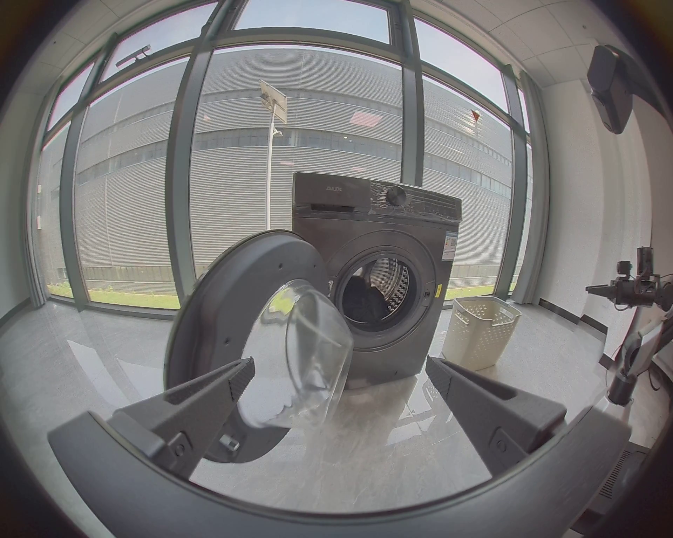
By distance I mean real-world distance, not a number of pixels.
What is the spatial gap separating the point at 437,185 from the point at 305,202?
3.815 feet

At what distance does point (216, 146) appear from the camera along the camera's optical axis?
2.777 feet

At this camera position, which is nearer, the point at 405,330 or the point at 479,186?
the point at 405,330

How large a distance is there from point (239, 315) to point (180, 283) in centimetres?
108.1

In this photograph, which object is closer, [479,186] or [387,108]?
[387,108]

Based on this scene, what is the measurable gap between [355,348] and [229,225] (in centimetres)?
98.2

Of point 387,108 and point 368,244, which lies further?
point 387,108

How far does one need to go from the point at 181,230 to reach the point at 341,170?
1.034m

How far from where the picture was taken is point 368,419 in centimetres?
56.6

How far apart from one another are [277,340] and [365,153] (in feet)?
3.877

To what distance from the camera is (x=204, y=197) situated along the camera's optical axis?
36.29 inches

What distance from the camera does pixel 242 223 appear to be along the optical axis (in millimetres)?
1016

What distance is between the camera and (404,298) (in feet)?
2.188

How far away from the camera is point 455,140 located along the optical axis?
1.079 meters

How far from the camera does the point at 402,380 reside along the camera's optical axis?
754 millimetres

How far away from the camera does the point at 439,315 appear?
671 mm

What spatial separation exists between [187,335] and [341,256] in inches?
16.71

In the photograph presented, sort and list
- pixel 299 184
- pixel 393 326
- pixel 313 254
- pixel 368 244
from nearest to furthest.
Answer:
pixel 313 254 < pixel 299 184 < pixel 368 244 < pixel 393 326

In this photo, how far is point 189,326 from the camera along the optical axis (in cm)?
14.4

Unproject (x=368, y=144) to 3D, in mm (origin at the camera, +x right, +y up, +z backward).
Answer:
(207, 798, -1018)

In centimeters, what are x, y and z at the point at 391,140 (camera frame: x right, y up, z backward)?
(37.3, 85.8, -103.7)

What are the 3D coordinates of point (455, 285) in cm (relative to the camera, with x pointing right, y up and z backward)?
(109.1, -15.8, -147.4)

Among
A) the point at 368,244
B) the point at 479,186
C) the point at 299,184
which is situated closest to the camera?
the point at 299,184
